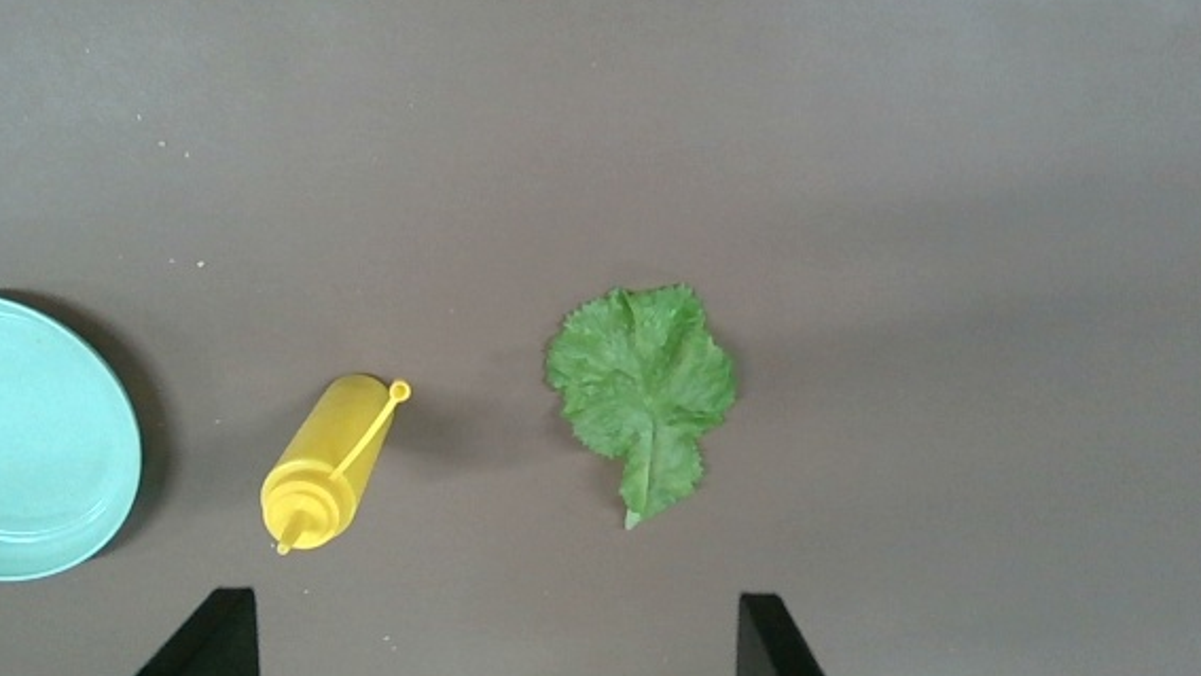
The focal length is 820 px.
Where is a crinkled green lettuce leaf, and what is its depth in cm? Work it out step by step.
Position in the image: (642, 374)
Edge pixels: (600, 300), (698, 481)
Span in pixels = √((698 - 600)² + (481 - 300)²) = 206 px
Actual span ≈ 14.2 cm
Distance = focal length · actual span / span in pixels = 820 · 14.2 / 206 = 56.5 cm
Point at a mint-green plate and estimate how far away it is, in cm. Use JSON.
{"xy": [7, 424], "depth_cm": 54.0}
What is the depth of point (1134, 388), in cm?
56.2
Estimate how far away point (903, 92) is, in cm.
50.8
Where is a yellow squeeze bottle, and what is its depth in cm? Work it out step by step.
Position in the image: (316, 479)
Edge pixels: (291, 443), (366, 478)
Span in pixels = √((366 - 291)² + (478 - 443)²) = 83 px
Actual span ≈ 4.4 cm
Distance = focal length · actual span / span in pixels = 820 · 4.4 / 83 = 43.5 cm
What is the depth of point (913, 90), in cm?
50.8
